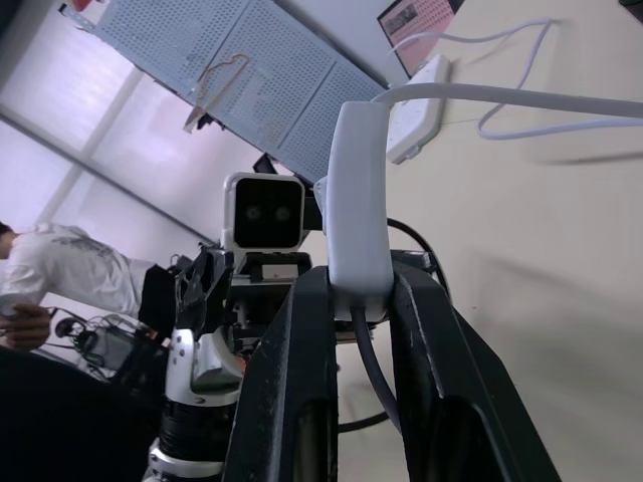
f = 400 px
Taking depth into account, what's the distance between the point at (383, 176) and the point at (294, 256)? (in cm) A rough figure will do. roughly 13 cm
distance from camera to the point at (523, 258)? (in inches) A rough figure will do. roughly 10 in
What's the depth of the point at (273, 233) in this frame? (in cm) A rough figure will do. roughly 23 cm
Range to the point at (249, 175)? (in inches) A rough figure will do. roughly 9 in
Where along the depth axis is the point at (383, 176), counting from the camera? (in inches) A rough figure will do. roughly 4 in
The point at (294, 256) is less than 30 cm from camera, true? yes
